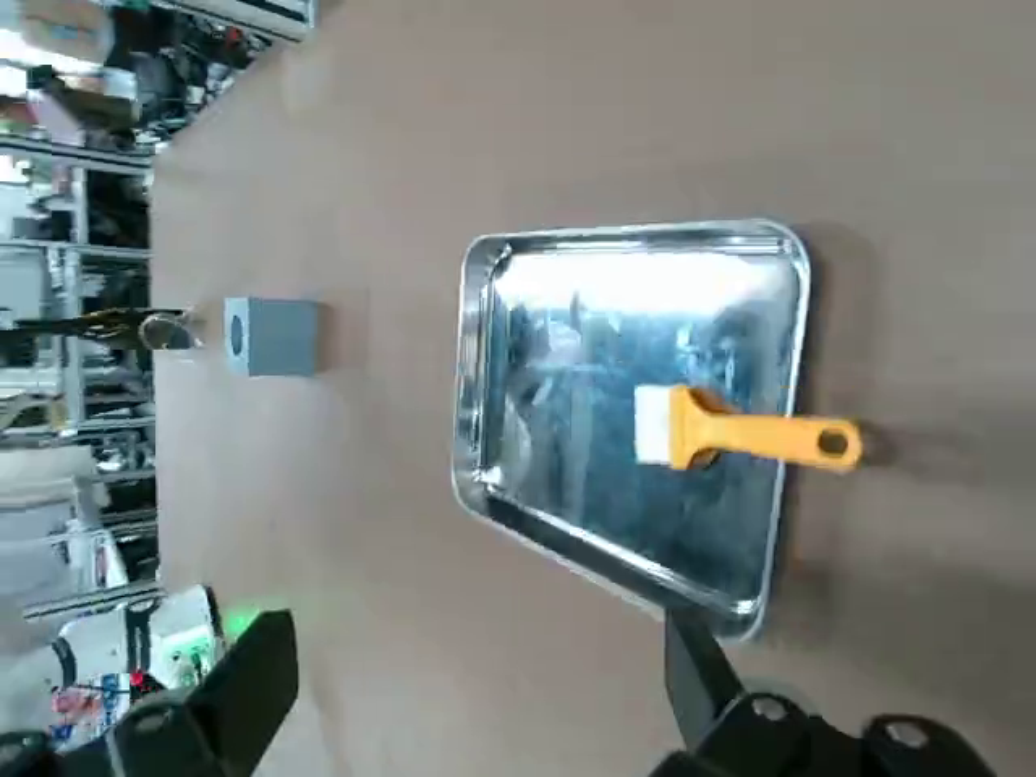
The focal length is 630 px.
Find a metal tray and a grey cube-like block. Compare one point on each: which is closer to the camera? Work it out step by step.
Metal tray: at (577, 316), depth ≈ 40.4 cm
Grey cube-like block: at (267, 332), depth ≈ 71.8 cm
Compare the depths: 40.4 < 71.8
Answer: metal tray
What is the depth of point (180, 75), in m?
1.232
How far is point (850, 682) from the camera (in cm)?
27.5
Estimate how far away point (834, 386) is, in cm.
27.8
